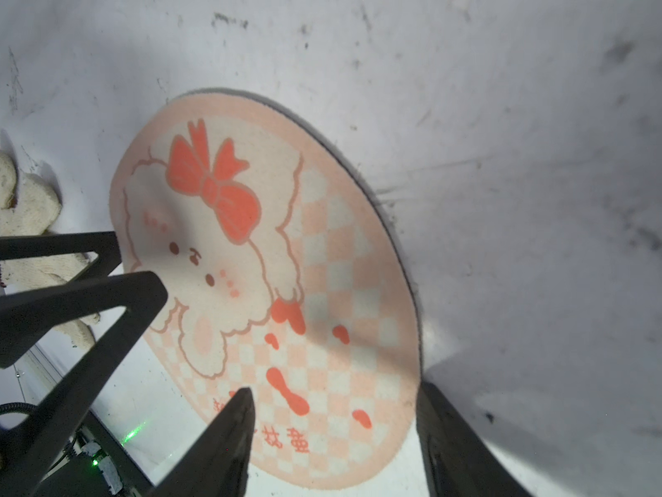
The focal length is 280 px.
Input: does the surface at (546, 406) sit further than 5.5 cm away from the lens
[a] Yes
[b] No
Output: a
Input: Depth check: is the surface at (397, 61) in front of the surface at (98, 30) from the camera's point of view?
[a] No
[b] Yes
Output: b
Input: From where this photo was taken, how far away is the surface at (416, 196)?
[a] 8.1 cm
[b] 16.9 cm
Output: a
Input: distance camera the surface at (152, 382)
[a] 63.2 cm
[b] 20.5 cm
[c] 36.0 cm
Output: b
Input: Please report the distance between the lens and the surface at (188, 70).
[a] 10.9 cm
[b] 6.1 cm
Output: a
